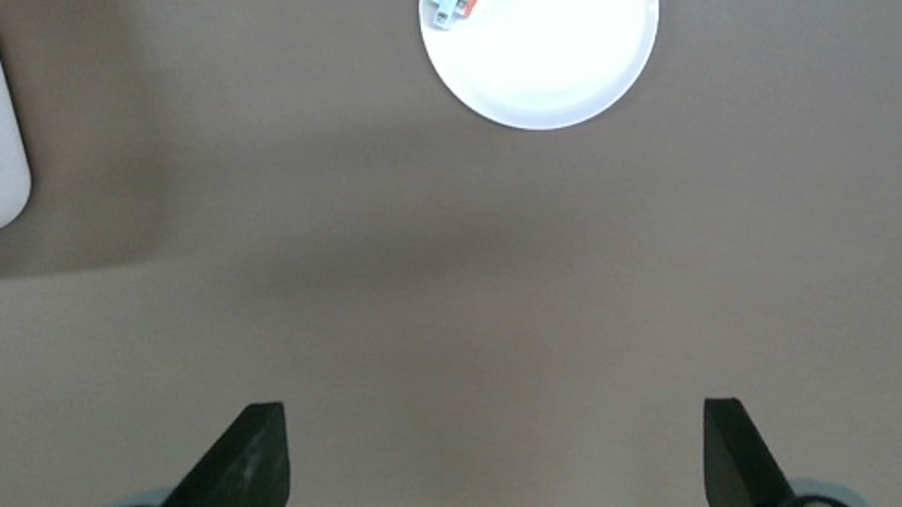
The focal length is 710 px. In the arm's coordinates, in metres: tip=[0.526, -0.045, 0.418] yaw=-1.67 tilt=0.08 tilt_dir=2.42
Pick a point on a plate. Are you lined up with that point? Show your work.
Plate: at (557, 43)
Going straight down, the gripper lands at: (547, 136)
Offset right in the picture ~ 0.008 m
Offset up in the picture ~ 0.076 m
Picture right, in the arm's axes = (cos(yaw), sin(yaw)) = (cos(-1.67), sin(-1.67)) = (-0.099, -0.995)
Picture up, in the arm's axes = (-sin(yaw), cos(yaw)) = (0.995, -0.099)
Move = offset right * picture right + offset up * picture up = 0.008 * (-0.099, -0.995) + 0.076 * (0.995, -0.099) = (0.075, -0.015) m
Target = tip + move = (0.526, -0.045) + (0.075, -0.015) = (0.601, -0.060) m
Length of the move = sqrt(0.075**2 + (-0.015)**2) = 0.076 m
Lined up (within 0.02 m)? 0.076 >= 0.02, so no
